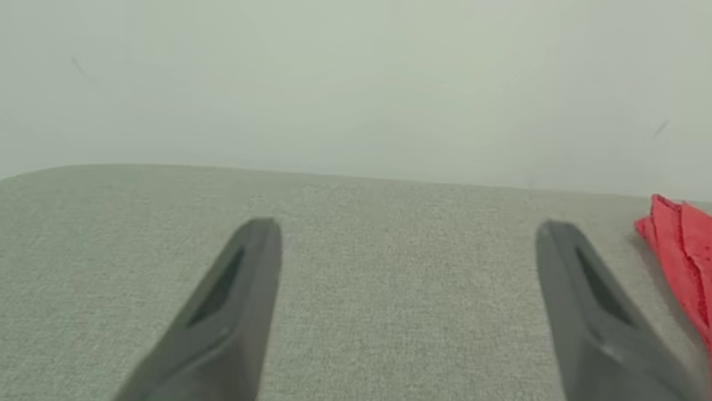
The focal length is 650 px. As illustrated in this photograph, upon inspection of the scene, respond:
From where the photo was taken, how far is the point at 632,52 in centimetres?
58.1

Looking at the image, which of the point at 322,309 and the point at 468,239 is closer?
the point at 322,309

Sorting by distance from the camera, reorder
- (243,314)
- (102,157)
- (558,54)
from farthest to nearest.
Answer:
(102,157)
(558,54)
(243,314)

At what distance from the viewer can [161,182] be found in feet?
1.498

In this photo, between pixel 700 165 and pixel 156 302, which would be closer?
pixel 156 302

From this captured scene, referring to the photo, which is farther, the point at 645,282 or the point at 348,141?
the point at 348,141

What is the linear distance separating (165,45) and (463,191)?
1.085 ft

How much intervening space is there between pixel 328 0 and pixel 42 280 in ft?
1.156

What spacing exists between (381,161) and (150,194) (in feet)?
0.871

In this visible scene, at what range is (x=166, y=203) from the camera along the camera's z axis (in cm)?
42.3

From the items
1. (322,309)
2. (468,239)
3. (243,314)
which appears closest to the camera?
(243,314)

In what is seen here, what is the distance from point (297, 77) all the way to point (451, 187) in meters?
0.227

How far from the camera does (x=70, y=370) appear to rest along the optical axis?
0.939ft

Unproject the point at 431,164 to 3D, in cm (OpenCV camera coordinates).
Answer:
(7.5, -3.6, 64.3)

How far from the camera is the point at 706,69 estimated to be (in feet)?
1.911

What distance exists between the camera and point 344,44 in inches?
23.45

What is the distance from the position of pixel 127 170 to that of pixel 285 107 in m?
0.192

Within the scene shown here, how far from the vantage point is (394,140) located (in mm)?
634

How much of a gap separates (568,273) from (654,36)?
0.563 meters

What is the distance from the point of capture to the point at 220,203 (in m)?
0.423

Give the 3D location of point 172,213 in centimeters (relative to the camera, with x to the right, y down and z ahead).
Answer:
(-11.7, 0.8, 41.2)

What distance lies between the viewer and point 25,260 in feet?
1.200

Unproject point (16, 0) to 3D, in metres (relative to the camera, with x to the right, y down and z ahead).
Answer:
(-0.318, -0.187, 0.598)
